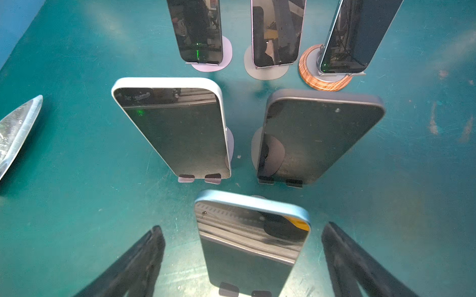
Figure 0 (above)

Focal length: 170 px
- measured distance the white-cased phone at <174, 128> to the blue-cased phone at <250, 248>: 0.102 meters.
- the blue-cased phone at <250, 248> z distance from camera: 0.127 meters.
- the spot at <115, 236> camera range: 0.245 meters.
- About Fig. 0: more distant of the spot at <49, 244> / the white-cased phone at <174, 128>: The spot at <49, 244>.
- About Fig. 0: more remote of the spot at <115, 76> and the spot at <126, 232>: The spot at <115, 76>.
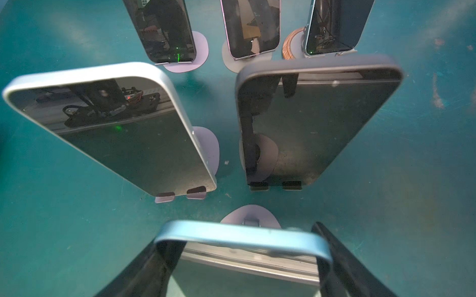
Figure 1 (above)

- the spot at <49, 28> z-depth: 0.330 meters.
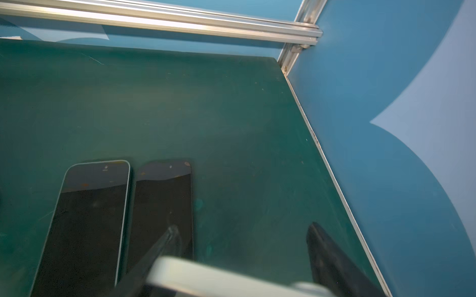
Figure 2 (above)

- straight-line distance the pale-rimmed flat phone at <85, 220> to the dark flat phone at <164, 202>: 0.083 meters.
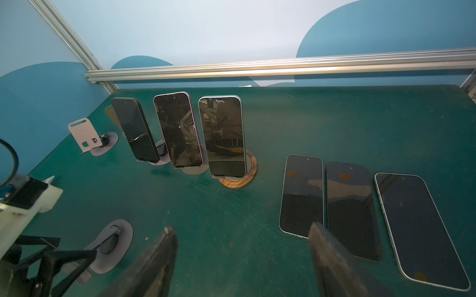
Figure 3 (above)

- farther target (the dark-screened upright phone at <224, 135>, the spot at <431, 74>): The spot at <431, 74>.
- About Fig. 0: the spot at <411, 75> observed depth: 0.278 meters.
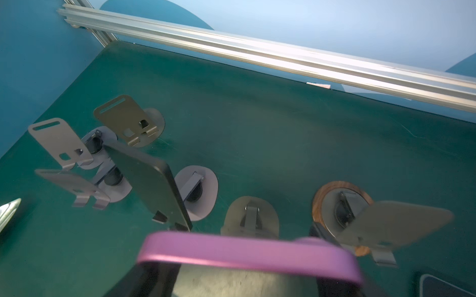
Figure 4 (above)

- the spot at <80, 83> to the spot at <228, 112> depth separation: 0.073 meters.
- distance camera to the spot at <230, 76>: 0.386 meters.
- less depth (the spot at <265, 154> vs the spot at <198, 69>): The spot at <265, 154>.
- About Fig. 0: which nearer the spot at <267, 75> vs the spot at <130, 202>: The spot at <130, 202>.
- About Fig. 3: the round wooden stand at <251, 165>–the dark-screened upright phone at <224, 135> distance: 0.114 meters.
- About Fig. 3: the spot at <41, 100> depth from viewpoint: 0.554 meters.
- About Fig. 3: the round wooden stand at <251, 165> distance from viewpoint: 0.377 meters.
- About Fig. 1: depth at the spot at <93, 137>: 0.098 meters.
